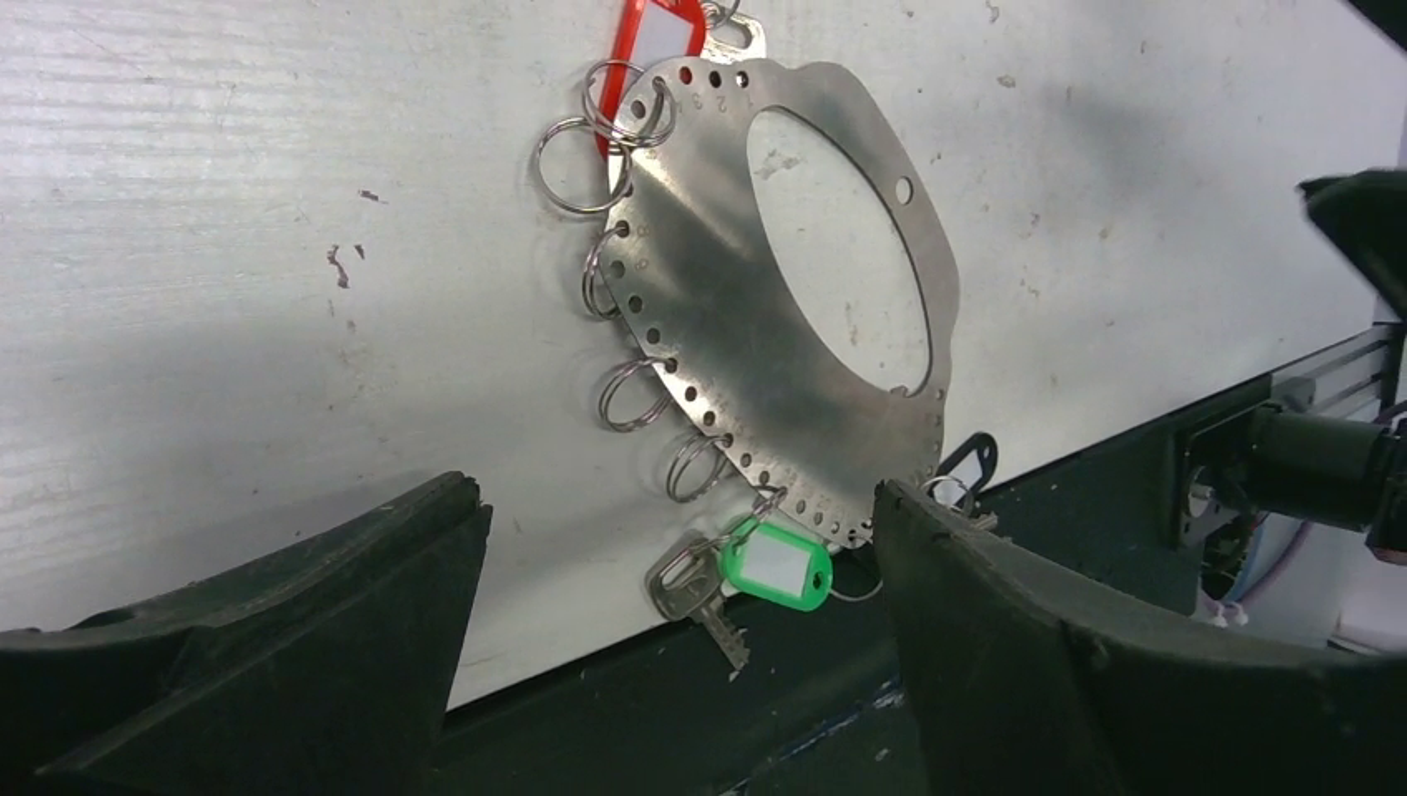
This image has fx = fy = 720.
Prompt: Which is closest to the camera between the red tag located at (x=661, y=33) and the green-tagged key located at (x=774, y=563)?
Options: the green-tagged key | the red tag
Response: the red tag

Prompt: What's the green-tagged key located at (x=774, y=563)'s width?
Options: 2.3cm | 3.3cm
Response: 2.3cm

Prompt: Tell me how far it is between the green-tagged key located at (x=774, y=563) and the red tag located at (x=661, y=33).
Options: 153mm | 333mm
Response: 153mm

